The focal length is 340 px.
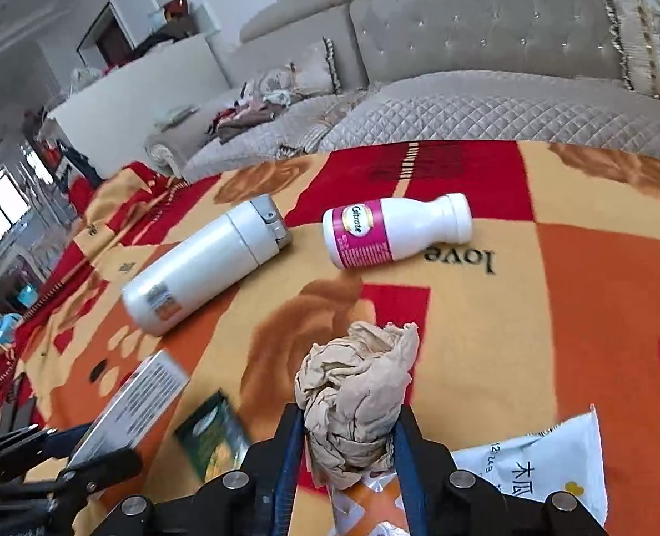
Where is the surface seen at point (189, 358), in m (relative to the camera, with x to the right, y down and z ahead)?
(-0.122, 0.074, 0.270)

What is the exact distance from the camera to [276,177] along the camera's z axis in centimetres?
50.5

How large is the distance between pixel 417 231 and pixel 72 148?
67.04 inches

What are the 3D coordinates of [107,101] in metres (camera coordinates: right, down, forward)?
(-1.117, -0.911, 1.330)

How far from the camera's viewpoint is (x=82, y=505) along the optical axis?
0.349 feet

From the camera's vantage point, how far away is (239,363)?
0.244 meters

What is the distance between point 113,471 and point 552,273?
11.76 inches

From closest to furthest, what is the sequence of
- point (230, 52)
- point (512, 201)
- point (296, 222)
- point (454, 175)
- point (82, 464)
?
point (82, 464) → point (512, 201) → point (454, 175) → point (296, 222) → point (230, 52)

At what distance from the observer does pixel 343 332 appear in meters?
0.230

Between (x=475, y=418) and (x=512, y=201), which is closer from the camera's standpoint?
(x=475, y=418)

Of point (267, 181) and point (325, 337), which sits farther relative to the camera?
point (267, 181)

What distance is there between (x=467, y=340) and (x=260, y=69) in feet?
6.457

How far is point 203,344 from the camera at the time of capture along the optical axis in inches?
10.89

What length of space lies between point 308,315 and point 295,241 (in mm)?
108

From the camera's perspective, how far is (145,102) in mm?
1518

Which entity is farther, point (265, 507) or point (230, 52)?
point (230, 52)

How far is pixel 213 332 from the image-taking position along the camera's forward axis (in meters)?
0.284

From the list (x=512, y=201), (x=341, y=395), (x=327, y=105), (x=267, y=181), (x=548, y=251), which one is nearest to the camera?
(x=341, y=395)

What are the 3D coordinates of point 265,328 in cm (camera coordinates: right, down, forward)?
(-5.1, 4.7, 26.2)

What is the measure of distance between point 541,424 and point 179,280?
291 millimetres

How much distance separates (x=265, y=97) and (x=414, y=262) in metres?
1.508

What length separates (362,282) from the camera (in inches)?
10.29

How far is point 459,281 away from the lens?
22.6 centimetres
